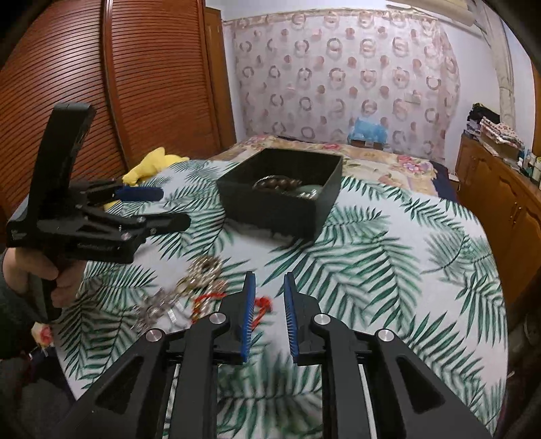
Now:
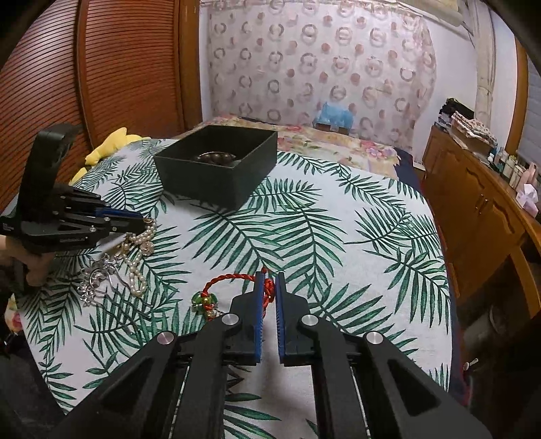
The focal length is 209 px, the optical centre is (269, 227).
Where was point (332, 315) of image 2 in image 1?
[419, 345]
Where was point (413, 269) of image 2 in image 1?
[477, 293]
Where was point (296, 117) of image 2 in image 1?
[329, 134]
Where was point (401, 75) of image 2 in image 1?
[428, 84]
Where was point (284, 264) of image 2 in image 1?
[371, 299]
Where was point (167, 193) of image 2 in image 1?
[230, 221]
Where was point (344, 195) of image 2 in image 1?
[411, 221]
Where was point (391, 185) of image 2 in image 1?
[448, 207]
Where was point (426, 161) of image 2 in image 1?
[459, 172]
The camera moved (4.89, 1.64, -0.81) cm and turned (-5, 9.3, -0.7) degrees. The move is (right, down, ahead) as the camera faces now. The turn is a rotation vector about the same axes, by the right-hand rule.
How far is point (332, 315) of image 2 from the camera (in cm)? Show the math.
Same point in image 1: (419, 345)
Lens distortion: too large to triangulate
Depth ≈ 15.0 cm
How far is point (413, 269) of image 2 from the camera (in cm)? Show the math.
Same point in image 1: (477, 293)
Lens distortion: too large to triangulate
Depth ≈ 17.7 cm
